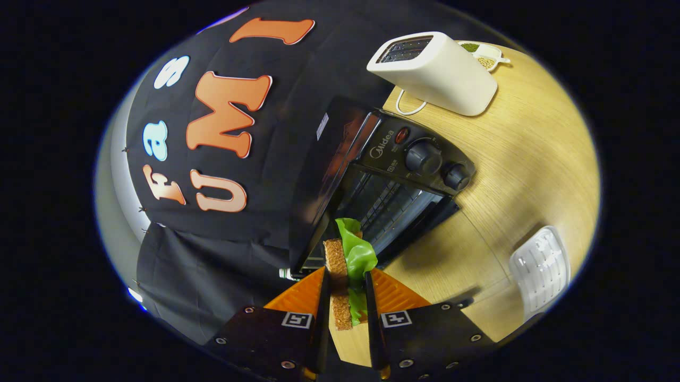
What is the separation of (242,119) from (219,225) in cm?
75.3

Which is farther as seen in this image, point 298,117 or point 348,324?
point 298,117

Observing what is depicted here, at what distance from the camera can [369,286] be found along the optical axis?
102 mm

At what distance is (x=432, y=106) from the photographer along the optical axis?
11.42 inches

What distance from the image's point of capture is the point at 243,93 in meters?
0.388

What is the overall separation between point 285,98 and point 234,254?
1012mm

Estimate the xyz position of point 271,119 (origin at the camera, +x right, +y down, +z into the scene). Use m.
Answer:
(-0.253, -0.310, 0.500)

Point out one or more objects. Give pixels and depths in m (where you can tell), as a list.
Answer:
- white pop-up toaster [435,71]
- black toaster oven [393,175]: 0.158 m
- sandwich [345,270]: 0.128 m
- wooden table [531,159]
- white ribbed tray [541,270]

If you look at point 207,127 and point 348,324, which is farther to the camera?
point 207,127

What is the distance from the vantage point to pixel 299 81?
0.420 meters

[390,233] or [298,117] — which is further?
[298,117]

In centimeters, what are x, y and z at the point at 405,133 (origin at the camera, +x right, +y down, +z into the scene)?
(4.9, -6.1, 12.9)

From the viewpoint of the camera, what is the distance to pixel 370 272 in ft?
0.399

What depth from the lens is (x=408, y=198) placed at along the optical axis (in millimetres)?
268

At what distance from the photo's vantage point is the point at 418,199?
254mm

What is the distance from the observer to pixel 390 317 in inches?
2.40

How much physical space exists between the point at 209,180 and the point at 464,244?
90.5cm

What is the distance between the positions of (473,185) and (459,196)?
0.030m
